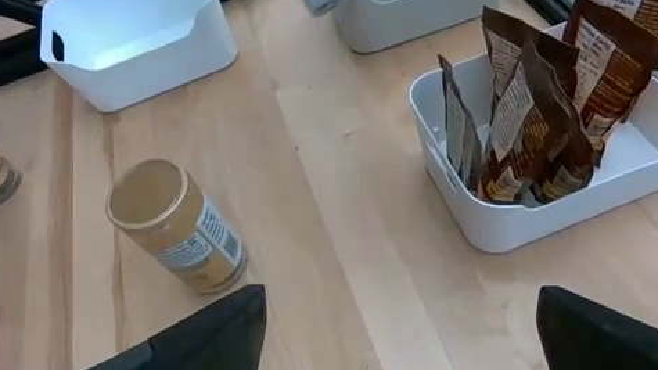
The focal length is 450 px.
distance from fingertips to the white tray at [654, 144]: 36.0cm
